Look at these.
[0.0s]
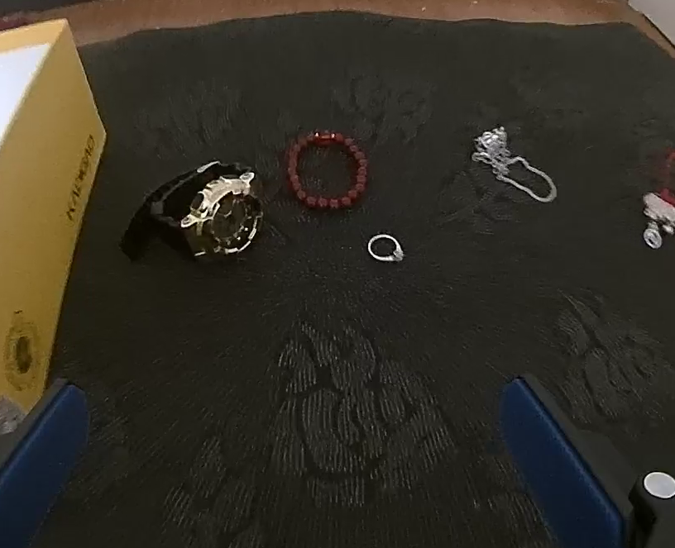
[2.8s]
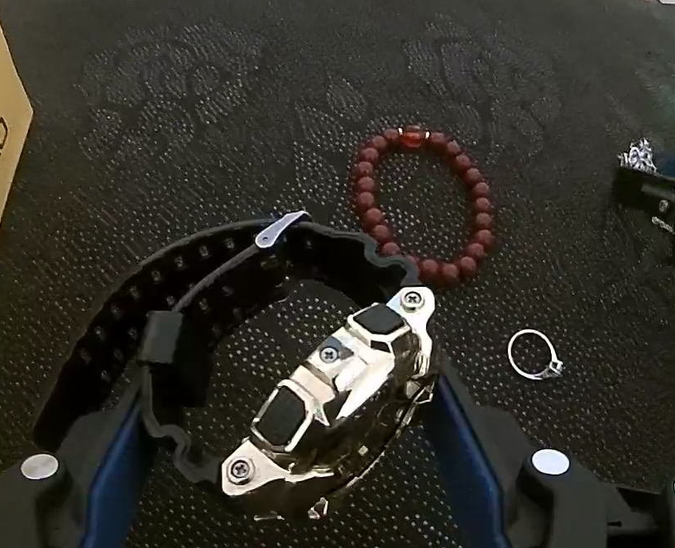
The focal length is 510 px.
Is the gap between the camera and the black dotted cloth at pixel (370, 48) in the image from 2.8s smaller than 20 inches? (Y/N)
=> Y
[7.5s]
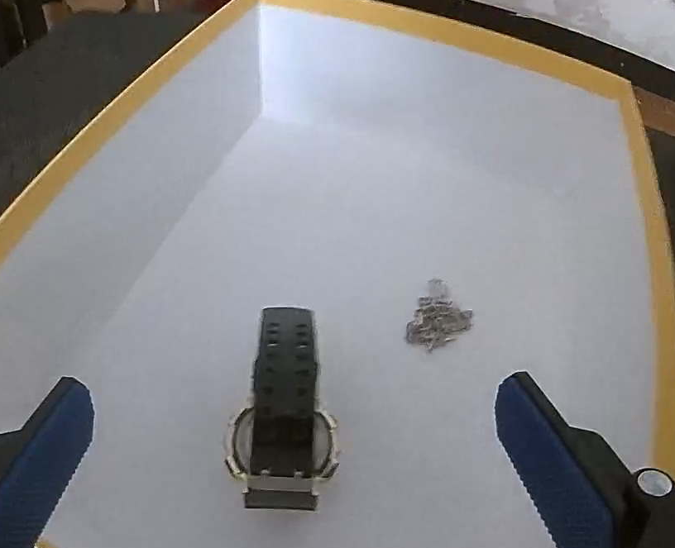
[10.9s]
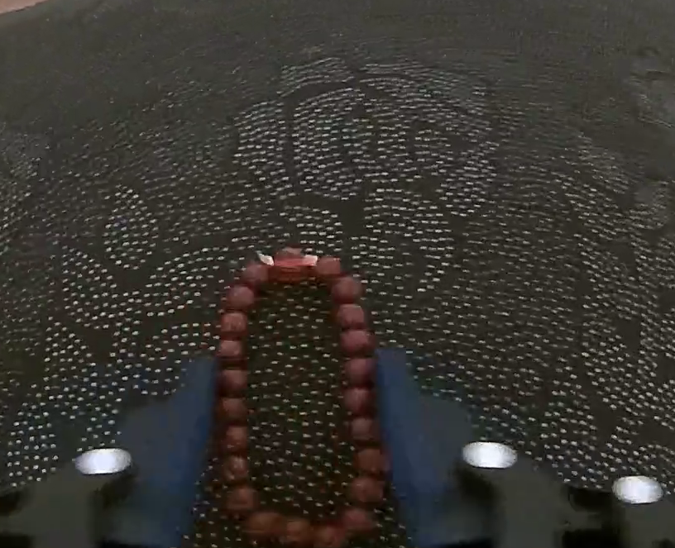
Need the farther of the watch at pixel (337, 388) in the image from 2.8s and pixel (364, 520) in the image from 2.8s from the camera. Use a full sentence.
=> Of the watch at pixel (337, 388) in the image from 2.8s and pixel (364, 520) in the image from 2.8s, the one farther from the camera is pixel (364, 520) in the image from 2.8s.
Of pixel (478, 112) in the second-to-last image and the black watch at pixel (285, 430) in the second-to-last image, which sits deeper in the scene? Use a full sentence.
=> Given pixel (478, 112) in the second-to-last image and the black watch at pixel (285, 430) in the second-to-last image, the farther one from the lens is pixel (478, 112) in the second-to-last image.
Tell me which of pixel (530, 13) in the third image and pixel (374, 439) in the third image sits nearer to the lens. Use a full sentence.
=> Of pixel (530, 13) in the third image and pixel (374, 439) in the third image, the lower depth value goes to pixel (374, 439) in the third image.
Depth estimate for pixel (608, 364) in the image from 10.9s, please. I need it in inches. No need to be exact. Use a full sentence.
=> Relative to the camera, pixel (608, 364) in the image from 10.9s sits at a depth of 5 inches.
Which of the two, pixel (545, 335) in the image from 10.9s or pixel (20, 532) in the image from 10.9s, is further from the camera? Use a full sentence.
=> Looking at pixel (545, 335) in the image from 10.9s and pixel (20, 532) in the image from 10.9s, the one further back is pixel (545, 335) in the image from 10.9s.
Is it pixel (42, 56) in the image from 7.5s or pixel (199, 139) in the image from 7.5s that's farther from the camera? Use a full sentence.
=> Of pixel (42, 56) in the image from 7.5s and pixel (199, 139) in the image from 7.5s, the one farther from the camera is pixel (42, 56) in the image from 7.5s.
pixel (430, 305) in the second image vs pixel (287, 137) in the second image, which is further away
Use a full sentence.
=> Between pixel (430, 305) in the second image and pixel (287, 137) in the second image, the greater distance from the camera belongs to pixel (287, 137) in the second image.
